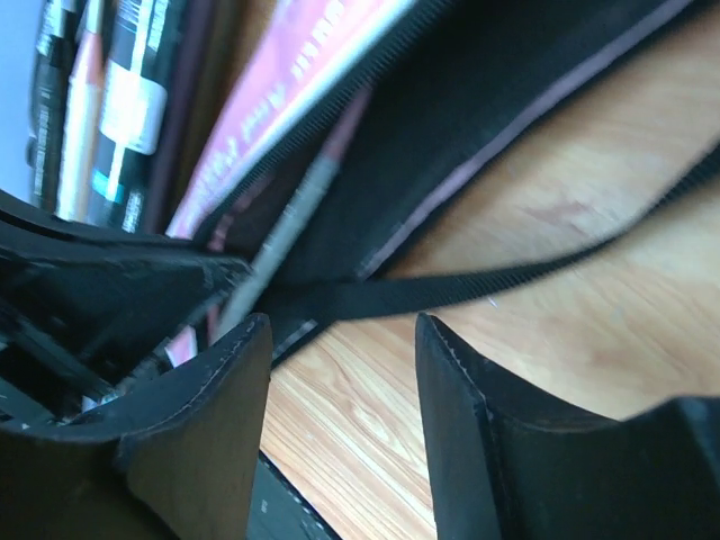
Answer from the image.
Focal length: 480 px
Say the depth of the spot at pixel (681, 57). [meters] Leave out the unit. -> 0.150
What's the camera depth reading for the spot at pixel (140, 262), in meters? Leave out the unit. -> 0.195
Tell me the distance from the viewpoint to the spot at pixel (518, 402). [meters] Leave out the unit. -> 0.080
Distance of the spot at pixel (518, 402) relative to the spot at pixel (674, 223), in meters? Leave out the unit. -> 0.110
depth from camera for the spot at pixel (674, 223)
[meters] Leave out the unit. -> 0.154
How much more remote from the camera is the spot at pixel (206, 289) than the spot at pixel (541, 239), in meters? Leave out the unit. -> 0.035
Along the viewing direction, how far away is the spot at pixel (305, 270), in meters? Leave out the unit. -> 0.247
